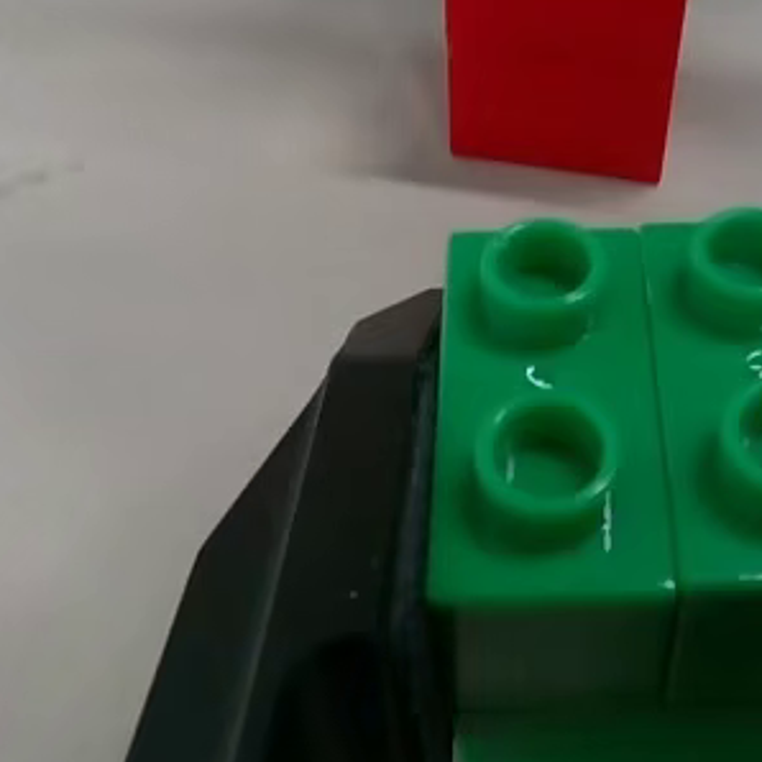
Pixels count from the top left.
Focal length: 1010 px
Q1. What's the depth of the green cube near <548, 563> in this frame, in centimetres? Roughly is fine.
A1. 6 centimetres.

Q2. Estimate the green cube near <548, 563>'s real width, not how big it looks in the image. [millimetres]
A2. Roughly 15 millimetres.

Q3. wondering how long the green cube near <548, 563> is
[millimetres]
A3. Probably 35 millimetres.

